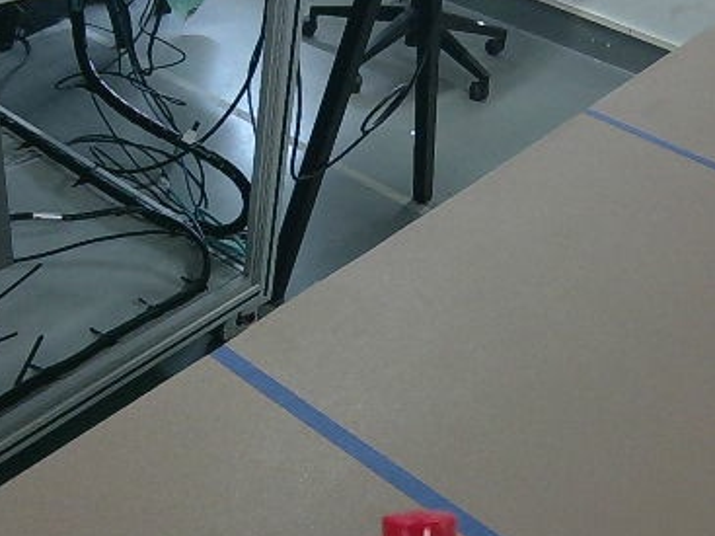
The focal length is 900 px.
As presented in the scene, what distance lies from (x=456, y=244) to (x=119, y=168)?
58.74 inches

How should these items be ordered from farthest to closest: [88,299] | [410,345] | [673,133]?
[88,299]
[673,133]
[410,345]

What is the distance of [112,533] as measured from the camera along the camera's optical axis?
34.4 centimetres

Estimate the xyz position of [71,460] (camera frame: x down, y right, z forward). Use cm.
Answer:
(7.8, -11.6, 36.7)

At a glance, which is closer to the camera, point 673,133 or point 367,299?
point 367,299

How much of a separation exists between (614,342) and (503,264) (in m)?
0.08

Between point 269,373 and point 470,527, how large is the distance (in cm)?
11.7

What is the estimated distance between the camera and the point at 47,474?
1.183 ft

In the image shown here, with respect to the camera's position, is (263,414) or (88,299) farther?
(88,299)

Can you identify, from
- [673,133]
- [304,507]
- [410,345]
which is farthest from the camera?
[673,133]

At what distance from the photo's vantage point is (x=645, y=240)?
0.56 metres

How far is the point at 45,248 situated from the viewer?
5.305 feet

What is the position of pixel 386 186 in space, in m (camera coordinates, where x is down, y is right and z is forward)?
(-0.199, 0.071, 2.193)

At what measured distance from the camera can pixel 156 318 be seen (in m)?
1.51

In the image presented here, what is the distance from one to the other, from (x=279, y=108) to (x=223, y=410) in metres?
1.07

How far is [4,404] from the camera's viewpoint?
130.8cm

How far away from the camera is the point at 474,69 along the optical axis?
264.7 centimetres

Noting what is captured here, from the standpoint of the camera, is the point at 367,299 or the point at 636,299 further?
the point at 636,299

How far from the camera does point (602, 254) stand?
0.54 meters

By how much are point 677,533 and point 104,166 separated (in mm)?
1645

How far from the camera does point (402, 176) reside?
2.24 m

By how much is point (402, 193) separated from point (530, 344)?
1718 mm

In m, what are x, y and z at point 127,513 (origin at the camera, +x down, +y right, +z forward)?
(0.095, -0.089, 0.351)
